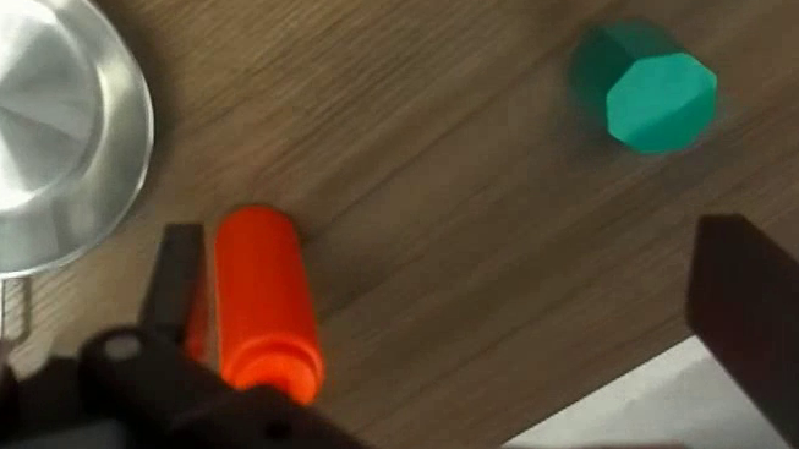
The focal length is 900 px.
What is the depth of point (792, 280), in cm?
13.3
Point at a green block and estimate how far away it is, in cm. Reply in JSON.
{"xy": [642, 86], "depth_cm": 31.2}
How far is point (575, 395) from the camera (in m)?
0.431
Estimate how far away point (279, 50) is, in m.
0.348
